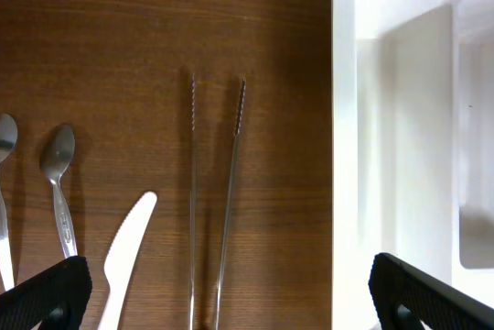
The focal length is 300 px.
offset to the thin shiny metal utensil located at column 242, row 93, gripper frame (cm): 0.9 to the right, 1.7 up, 17.9 forward
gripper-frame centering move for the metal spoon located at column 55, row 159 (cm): 13.9 to the left, 2.6 down
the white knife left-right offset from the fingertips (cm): 8.5 to the left
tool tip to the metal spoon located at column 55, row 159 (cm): 19.9
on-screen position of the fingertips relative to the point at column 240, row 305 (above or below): above
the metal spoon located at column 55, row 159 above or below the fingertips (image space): above
